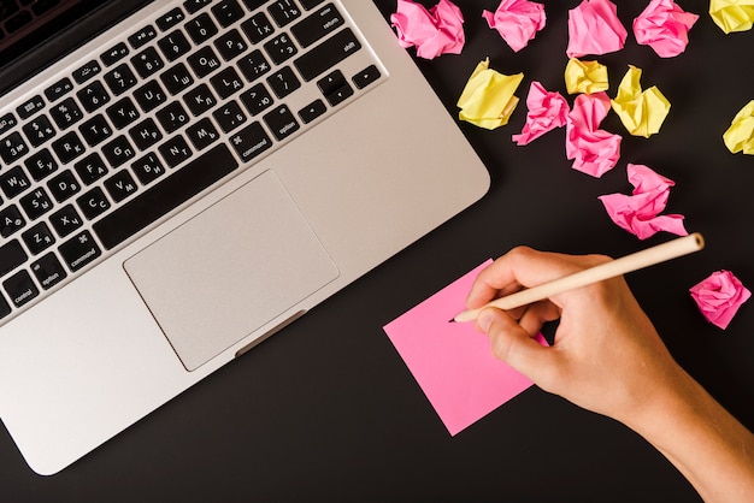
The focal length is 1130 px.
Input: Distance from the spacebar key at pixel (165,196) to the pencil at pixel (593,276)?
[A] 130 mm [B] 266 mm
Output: [B]
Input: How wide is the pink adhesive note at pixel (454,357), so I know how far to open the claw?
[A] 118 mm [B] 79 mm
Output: [B]
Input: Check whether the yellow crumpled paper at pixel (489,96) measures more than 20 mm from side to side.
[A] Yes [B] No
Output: [A]
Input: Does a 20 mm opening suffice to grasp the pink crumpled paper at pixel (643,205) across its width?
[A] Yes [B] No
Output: [B]
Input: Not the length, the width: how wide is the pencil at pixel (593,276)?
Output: 6 mm
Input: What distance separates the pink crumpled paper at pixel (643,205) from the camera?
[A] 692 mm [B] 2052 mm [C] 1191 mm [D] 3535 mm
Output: [A]
